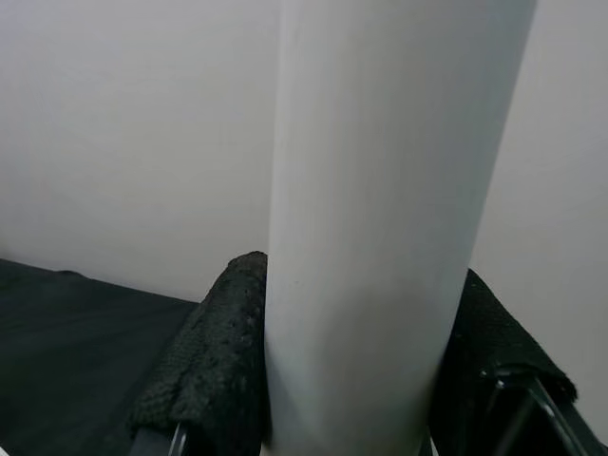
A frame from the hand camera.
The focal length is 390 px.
Query: In this picture, how far from the camera is the spot at (578, 423), in cm?
Result: About 5.4 cm.
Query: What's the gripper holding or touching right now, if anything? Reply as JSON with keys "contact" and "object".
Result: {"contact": true, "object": "smooth white cylindrical object"}
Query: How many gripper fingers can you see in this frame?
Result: There are two gripper fingers in view.
Query: How far is the spot seen at (380, 218) from where the picture was taken, in cm?
Result: About 5.4 cm.
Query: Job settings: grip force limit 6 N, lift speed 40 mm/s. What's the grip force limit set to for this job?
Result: The grip force limit is 6 N.
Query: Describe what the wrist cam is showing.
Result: A smooth white cylinder-like object stands between two black textured gripper fingers, with a plain pale background and a dark surface at the lower left.
Query: Find the depth of the spot at (455, 318). Measure in cm.
Result: About 6.6 cm.
